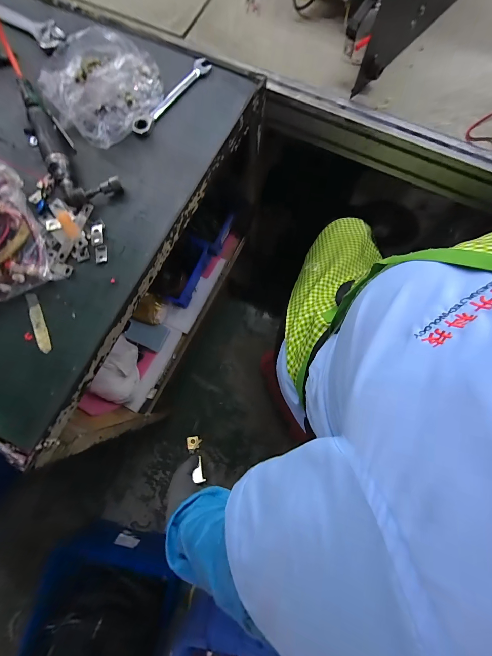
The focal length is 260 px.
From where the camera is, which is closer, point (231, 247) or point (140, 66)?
point (140, 66)

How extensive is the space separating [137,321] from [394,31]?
0.845 meters

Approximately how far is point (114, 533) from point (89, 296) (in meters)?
1.037

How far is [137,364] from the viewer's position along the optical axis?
0.797m

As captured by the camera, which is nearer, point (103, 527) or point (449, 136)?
point (449, 136)

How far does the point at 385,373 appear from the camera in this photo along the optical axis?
15.3cm

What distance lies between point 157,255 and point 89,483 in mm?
1071

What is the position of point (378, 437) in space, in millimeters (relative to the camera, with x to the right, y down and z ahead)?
(66, 54, 131)

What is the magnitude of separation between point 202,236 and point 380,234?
0.715 meters

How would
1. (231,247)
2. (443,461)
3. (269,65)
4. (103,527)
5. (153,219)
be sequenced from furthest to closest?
1. (103,527)
2. (231,247)
3. (269,65)
4. (153,219)
5. (443,461)

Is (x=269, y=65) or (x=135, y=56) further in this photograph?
(x=269, y=65)

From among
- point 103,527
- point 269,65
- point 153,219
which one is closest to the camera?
point 153,219

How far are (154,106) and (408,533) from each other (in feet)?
2.210

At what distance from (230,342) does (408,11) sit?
998mm

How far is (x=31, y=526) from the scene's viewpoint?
973 millimetres

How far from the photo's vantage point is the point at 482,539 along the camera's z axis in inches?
3.08

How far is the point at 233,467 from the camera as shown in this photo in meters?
1.092

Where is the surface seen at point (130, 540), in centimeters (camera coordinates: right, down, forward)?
(-42.1, 78.0, 97.0)

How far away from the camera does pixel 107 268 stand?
442mm

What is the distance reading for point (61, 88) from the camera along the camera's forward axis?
0.501m

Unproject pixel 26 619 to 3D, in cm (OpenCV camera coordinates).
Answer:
(-67.2, 89.1, 81.1)

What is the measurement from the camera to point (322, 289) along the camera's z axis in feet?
1.676

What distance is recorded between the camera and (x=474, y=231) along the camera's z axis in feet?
3.079
